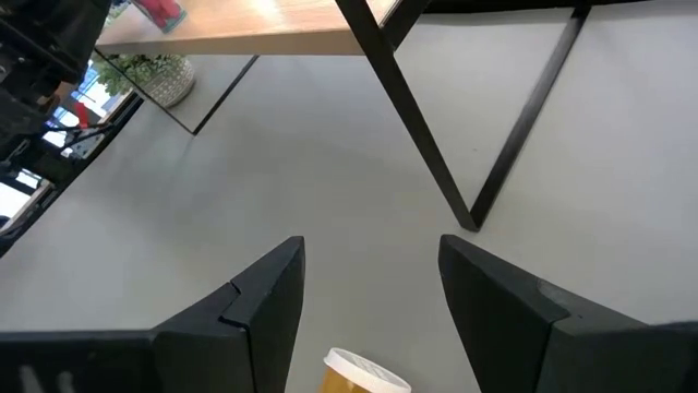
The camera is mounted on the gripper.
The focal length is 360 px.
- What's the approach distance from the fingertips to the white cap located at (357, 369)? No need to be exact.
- Still 4 centimeters.
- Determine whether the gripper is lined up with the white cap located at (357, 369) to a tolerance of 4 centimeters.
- Nope
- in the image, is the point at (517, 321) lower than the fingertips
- Yep.
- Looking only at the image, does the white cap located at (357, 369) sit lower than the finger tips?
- Yep.
